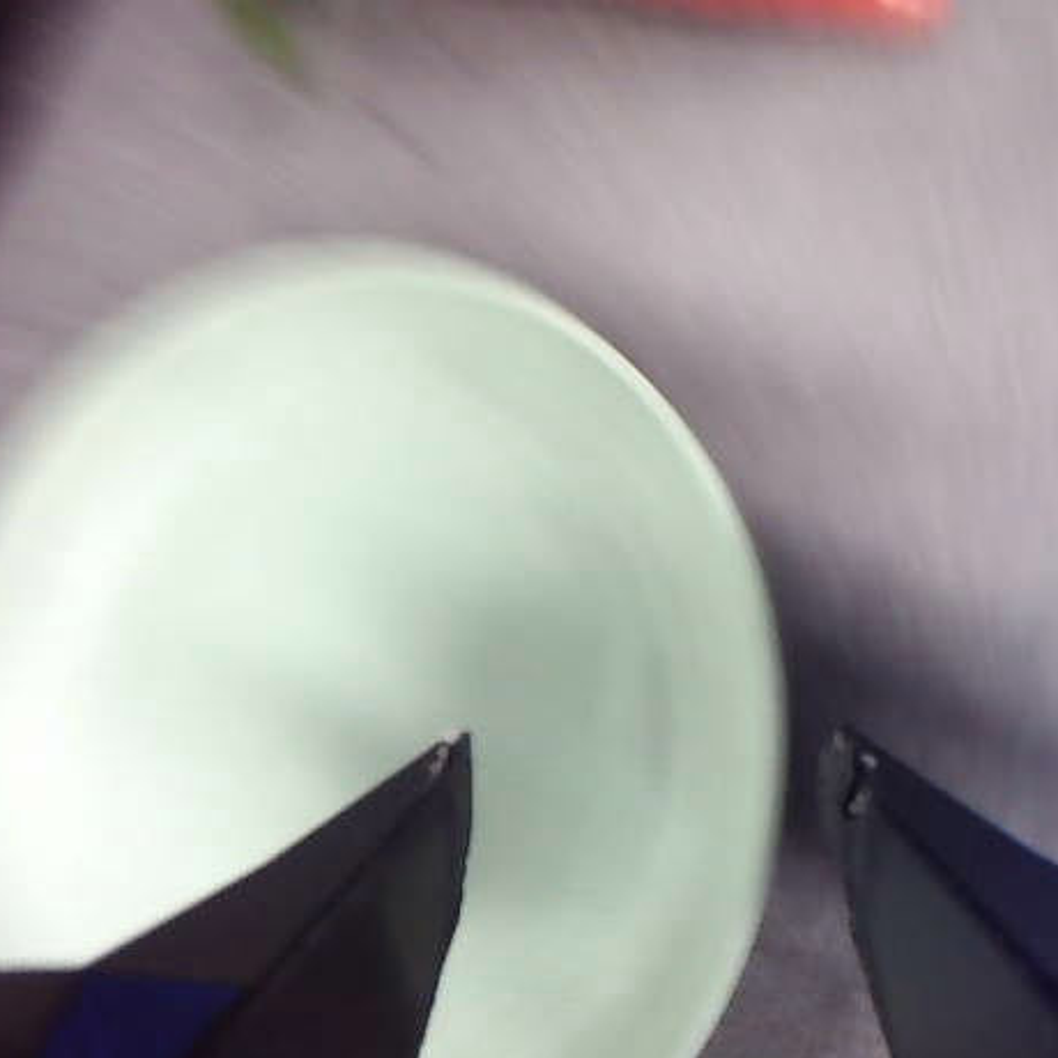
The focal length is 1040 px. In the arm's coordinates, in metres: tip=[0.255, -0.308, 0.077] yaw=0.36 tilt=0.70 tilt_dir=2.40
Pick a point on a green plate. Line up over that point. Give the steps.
Green plate: pixel (346, 507)
Where the gripper would land: (775, 783)
Error right in the picture ≈ -0.094 m
Error up in the picture ≈ 0.062 m
Picture right, in the arm's axes = (cos(yaw), sin(yaw)) = (cos(0.36), sin(0.36)) = (0.936, 0.352)
Picture up, in the arm's axes = (-sin(yaw), cos(yaw)) = (-0.352, 0.936)
Move = error right × picture right + error up × picture up = -0.094 × (0.936, 0.352) + 0.062 × (-0.352, 0.936) = (-0.110, 0.025) m
Goal = tip + move = (0.255, -0.308) + (-0.110, 0.025) = (0.145, -0.283) m
Distance to move = √((-0.110)² + 0.025²) = 0.113 m
Already lined up (within 0.02 m)? 0.113 ≥ 0.02, so no
